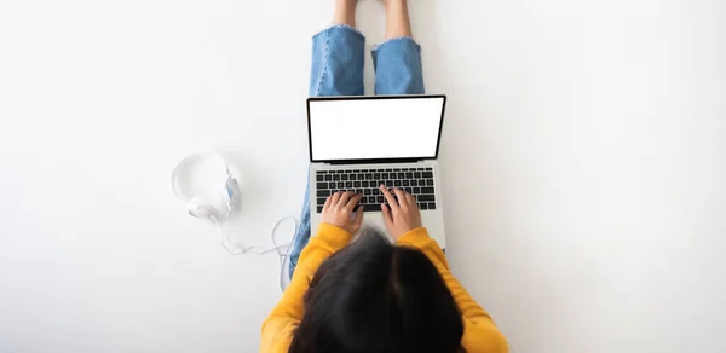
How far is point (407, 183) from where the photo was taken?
0.94 metres

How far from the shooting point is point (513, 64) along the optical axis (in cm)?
110

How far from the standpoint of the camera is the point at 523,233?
1014 mm

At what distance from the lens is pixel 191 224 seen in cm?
100

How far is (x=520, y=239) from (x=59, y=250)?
890mm

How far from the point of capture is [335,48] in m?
1.03

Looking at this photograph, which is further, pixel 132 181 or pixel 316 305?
pixel 132 181

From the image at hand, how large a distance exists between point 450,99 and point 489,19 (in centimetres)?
21

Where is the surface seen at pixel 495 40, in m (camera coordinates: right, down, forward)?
(0.29, -0.29, 1.11)

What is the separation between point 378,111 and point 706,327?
0.77 metres

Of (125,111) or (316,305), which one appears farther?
(125,111)

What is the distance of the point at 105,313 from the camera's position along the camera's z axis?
967mm

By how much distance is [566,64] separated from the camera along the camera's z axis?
1107mm

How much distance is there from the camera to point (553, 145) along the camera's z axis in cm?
106

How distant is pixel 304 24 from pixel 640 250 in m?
0.83

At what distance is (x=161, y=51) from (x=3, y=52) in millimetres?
327

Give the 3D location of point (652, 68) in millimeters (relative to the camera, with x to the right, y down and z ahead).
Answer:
(629, -235, 1116)

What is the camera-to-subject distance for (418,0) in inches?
44.5

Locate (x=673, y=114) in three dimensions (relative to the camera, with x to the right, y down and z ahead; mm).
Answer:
(660, -133, 1094)

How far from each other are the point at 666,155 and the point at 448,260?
0.51m
